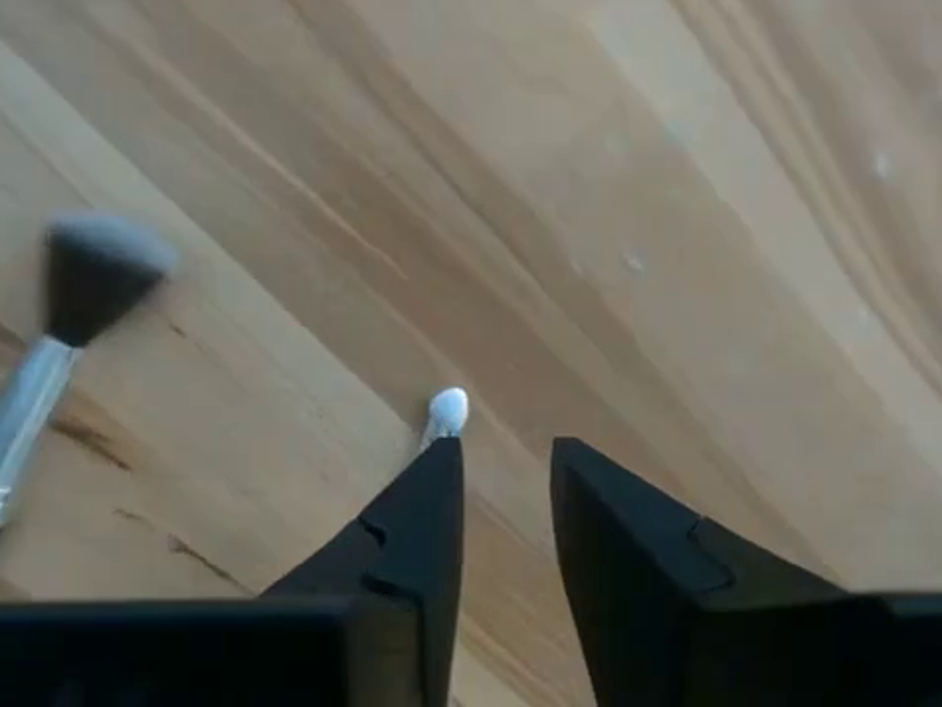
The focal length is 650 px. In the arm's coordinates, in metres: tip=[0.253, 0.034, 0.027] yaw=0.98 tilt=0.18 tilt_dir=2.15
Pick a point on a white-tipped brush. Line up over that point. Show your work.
White-tipped brush: pixel (450, 406)
Going straight down, the gripper lands at: (485, 396)
Offset right in the picture ≈ -0.008 m
Offset up in the picture ≈ -0.002 m
Picture right, in the arm's axes = (cos(yaw), sin(yaw)) = (cos(0.98), sin(0.98)) = (0.557, 0.830)
Picture up, in the arm's axes = (-sin(yaw), cos(yaw)) = (-0.830, 0.557)
Move = offset right × picture right + offset up × picture up = -0.008 × (0.557, 0.830) + (-0.002) × (-0.830, 0.557) = (-0.003, -0.008) m
New position = tip + move = (0.253, 0.034) + (-0.003, -0.008) = (0.250, 0.026) m
Distance to move = √((-0.003)² + (-0.008)²) = 0.009 m
Already lined up (within 0.02 m)? 0.009 < 0.02, so yes
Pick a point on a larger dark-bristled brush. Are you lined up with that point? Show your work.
Larger dark-bristled brush: pixel (111, 260)
Going straight down, the gripper lands at: (485, 396)
Offset right in the picture ≈ -0.077 m
Offset up in the picture ≈ 0.033 m
Picture right, in the arm's axes = (cos(yaw), sin(yaw)) = (cos(0.98), sin(0.98)) = (0.557, 0.830)
Picture up, in the arm's axes = (-sin(yaw), cos(yaw)) = (-0.830, 0.557)
Move = offset right × picture right + offset up × picture up = -0.077 × (0.557, 0.830) + 0.033 × (-0.830, 0.557) = (-0.070, -0.046) m
New position = tip + move = (0.253, 0.034) + (-0.070, -0.046) = (0.183, -0.012) m
Distance to move = √((-0.070)² + (-0.046)²) = 0.084 m
Lined up (within 0.02 m)? 0.084 ≥ 0.02, so no
